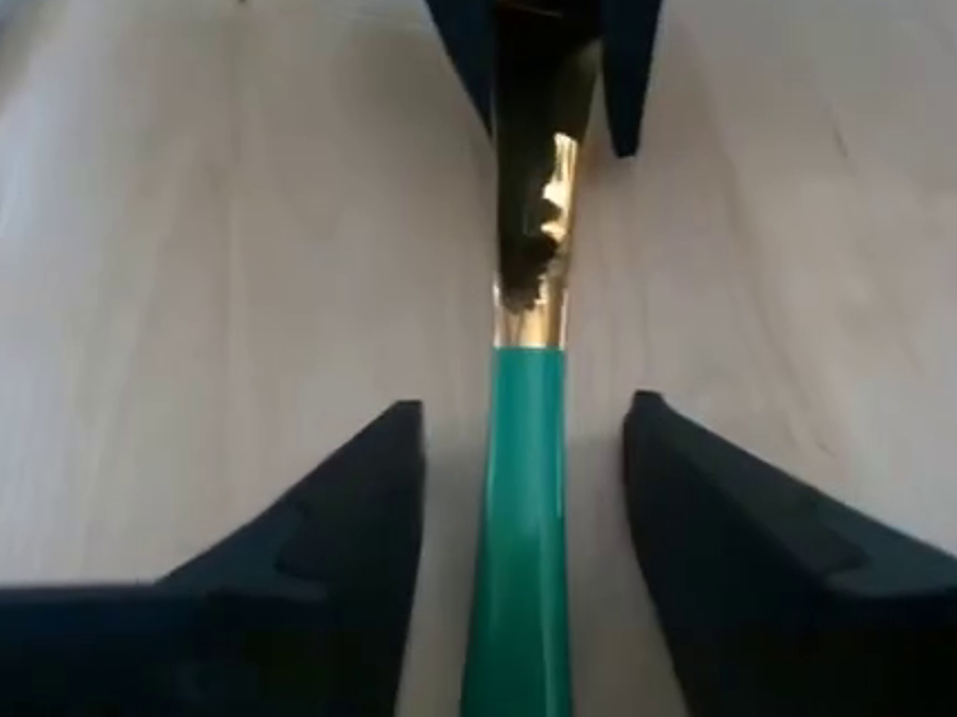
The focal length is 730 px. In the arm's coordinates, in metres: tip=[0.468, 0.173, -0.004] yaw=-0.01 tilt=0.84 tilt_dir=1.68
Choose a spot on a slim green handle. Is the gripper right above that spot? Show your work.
Slim green handle: pixel (528, 470)
Where the gripper would land: (530, 440)
Gap right in the picture ~ 0.000 m
Gap up in the picture ~ -0.006 m
Picture right, in the arm's axes = (cos(yaw), sin(yaw)) = (cos(-0.01), sin(-0.01)) = (1.000, -0.010)
Picture up, in the arm's axes = (-sin(yaw), cos(yaw)) = (0.010, 1.000)
Move = gap right * picture right + gap up * picture up = 0.000 * (1.000, -0.010) + (-0.006) * (0.010, 1.000) = (0.000, -0.006) m
Target = tip + move = (0.468, 0.173) + (0.000, -0.006) = (0.468, 0.167) m
Length of the move = sqrt(0.000**2 + (-0.006)**2) = 0.006 m
Lined up (within 0.02 m)? 0.006 < 0.02, so yes
